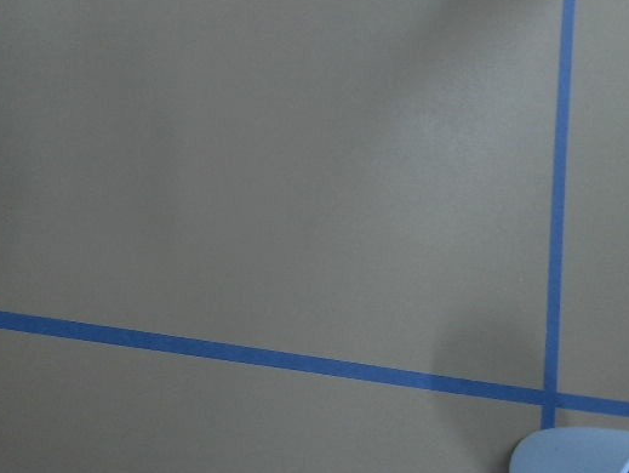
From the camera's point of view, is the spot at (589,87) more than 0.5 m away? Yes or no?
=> no
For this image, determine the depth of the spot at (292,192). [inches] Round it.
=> 14 in
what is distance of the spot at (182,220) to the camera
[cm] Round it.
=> 35 cm
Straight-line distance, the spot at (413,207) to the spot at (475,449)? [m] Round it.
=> 0.16 m
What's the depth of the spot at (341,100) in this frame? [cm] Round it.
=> 39 cm
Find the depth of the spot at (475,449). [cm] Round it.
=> 36 cm
